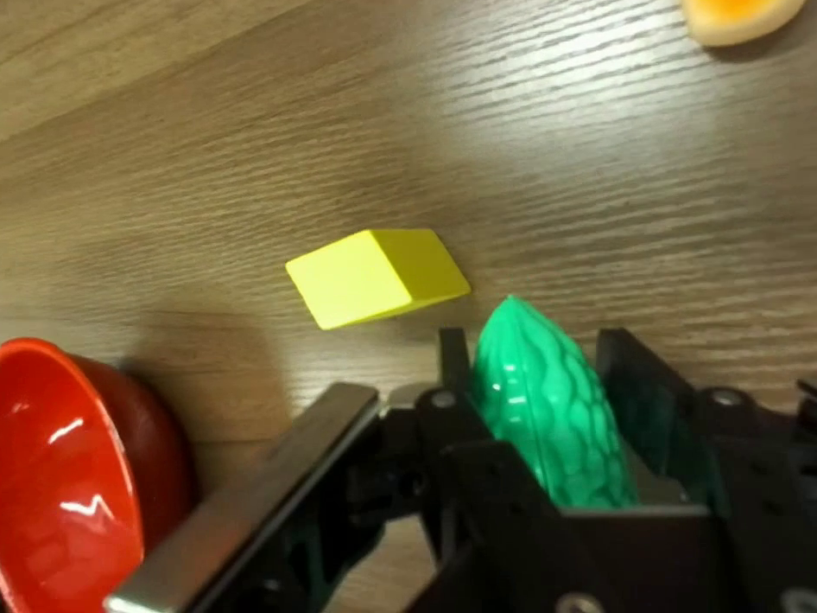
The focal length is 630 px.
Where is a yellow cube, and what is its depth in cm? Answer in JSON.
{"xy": [377, 279], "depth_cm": 20.2}
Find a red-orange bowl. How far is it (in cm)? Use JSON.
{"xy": [64, 483], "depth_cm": 36.6}
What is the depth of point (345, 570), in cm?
11.8
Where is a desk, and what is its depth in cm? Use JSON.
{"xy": [179, 154], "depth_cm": 31.1}
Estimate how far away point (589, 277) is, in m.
0.212
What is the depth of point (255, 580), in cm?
8.3
